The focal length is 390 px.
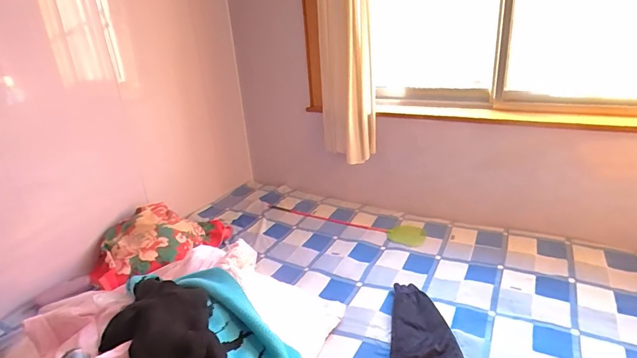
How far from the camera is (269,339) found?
2.739 ft

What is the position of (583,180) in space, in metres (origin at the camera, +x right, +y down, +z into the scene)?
(1.359, 0.010, 1.988)

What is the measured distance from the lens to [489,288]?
1159 millimetres

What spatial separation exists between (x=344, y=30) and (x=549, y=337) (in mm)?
1218

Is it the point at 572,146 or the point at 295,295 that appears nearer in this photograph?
the point at 295,295

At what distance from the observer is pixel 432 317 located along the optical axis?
3.468ft

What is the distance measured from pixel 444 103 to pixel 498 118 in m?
0.200

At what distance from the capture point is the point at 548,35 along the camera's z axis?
1.302m

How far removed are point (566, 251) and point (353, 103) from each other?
0.935 meters

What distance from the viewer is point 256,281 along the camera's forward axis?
41.16 inches

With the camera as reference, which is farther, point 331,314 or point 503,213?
point 503,213

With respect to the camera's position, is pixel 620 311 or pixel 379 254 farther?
pixel 379 254

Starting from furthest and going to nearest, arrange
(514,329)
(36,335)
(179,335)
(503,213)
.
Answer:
(503,213) > (514,329) > (36,335) > (179,335)

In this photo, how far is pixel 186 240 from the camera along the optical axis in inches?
56.63

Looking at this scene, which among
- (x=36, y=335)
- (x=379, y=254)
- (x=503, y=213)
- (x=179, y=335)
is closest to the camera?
(x=179, y=335)

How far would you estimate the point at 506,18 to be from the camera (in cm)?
132.3

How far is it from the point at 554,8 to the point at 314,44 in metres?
0.881

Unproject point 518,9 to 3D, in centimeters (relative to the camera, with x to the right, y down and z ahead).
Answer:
(66.3, -56.2, 128.9)

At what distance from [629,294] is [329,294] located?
2.784ft

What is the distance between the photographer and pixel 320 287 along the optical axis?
48.62 inches

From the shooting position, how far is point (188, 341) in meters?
0.734

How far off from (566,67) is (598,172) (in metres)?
0.894

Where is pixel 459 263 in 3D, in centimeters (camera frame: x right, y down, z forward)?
(46.6, 27.9, 128.6)
